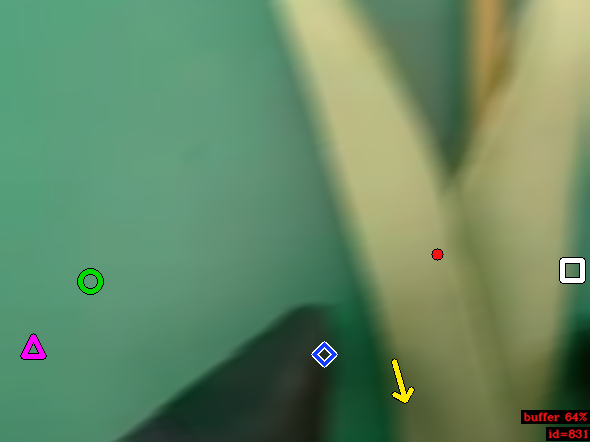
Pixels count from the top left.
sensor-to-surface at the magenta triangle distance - 0.111 metres
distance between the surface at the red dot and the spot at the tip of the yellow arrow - 0.017 metres
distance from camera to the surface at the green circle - 0.111 metres
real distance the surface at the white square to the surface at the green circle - 0.060 metres
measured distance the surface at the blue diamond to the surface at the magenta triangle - 0.037 metres
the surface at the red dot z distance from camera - 0.096 metres
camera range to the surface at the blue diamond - 0.098 metres
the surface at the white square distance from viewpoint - 0.107 metres
